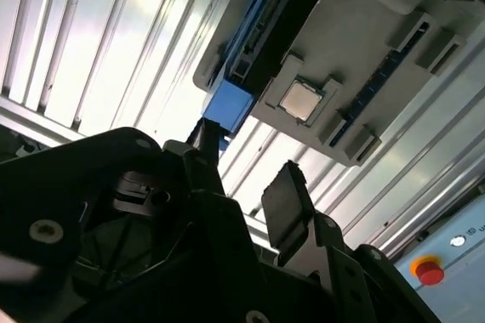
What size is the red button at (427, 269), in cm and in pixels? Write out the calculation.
Actual size ≈ 3.1 cm
Edges: (423, 262), (436, 284)
Size in the image = sqrt((436 - 423)^2 + (284 - 262)^2) = 26 px
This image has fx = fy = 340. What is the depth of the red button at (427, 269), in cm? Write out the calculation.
Distance = focal length * actual size / size in the image = 340 * 3.1 / 26 = 40.5 cm
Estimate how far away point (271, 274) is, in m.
0.087
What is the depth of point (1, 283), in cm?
6.1
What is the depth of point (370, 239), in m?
0.458
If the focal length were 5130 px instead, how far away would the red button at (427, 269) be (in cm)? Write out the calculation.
Distance = focal length * actual size / size in the image = 5130 * 3.1 / 26 = 611.7 cm
